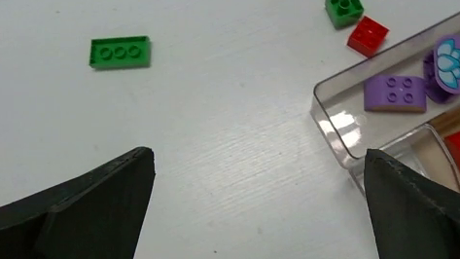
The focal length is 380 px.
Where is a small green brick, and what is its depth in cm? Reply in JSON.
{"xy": [343, 7], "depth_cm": 42.3}
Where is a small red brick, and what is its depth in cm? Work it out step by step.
Location: (366, 36)
Edges: (358, 52), (377, 21)
Apparent span = sqrt((377 - 358)^2 + (52 - 21)^2) = 36 px
Real span ≈ 3.7 cm
Distance from the camera = focal length * real span / apparent span = 380 * 3.7 / 36 = 39.1 cm
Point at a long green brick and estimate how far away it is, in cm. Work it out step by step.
Location: (119, 52)
Edges: (90, 54), (150, 51)
Apparent span = sqrt((150 - 90)^2 + (54 - 51)^2) = 60 px
Real span ≈ 6.9 cm
Distance from the camera = focal length * real span / apparent span = 380 * 6.9 / 60 = 43.7 cm
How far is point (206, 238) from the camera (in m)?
0.37
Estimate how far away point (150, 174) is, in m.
0.15
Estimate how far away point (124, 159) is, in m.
0.13
